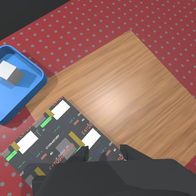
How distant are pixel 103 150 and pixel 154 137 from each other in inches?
3.62

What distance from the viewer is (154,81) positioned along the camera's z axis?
0.233m

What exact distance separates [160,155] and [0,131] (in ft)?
0.860

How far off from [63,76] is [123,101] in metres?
0.119

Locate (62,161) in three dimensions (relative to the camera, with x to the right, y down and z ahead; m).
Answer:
(-0.051, 0.093, 0.165)

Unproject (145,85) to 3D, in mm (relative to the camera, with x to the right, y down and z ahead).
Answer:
(90, -24, 229)

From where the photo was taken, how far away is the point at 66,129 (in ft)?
0.586

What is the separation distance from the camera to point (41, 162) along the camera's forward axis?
0.162 meters

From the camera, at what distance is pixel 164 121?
21.2 centimetres

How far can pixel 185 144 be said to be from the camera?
204 millimetres

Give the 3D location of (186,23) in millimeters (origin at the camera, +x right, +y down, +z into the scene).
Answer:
(201, -168, 286)

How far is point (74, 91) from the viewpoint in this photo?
0.209m

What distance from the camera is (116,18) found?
0.269 metres

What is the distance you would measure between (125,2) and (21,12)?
1.287ft

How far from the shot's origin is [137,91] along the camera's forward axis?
0.731ft

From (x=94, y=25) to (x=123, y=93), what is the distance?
0.530 feet

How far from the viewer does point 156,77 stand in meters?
0.236

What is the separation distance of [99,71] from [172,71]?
146mm
